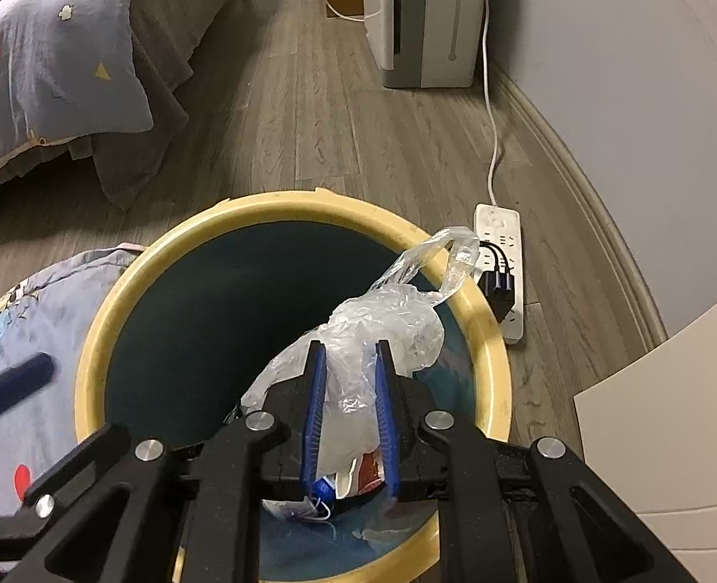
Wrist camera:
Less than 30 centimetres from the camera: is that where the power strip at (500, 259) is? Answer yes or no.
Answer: No
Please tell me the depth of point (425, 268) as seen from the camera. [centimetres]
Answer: Roughly 21.8 centimetres from the viewpoint.
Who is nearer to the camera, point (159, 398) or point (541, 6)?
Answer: That's point (159, 398).
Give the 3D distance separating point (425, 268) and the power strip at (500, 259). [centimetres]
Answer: Estimated: 25.9 centimetres.
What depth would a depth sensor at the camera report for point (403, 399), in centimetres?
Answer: I'd estimate 9.3 centimetres.
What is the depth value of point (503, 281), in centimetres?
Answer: 39.5 centimetres, roughly.
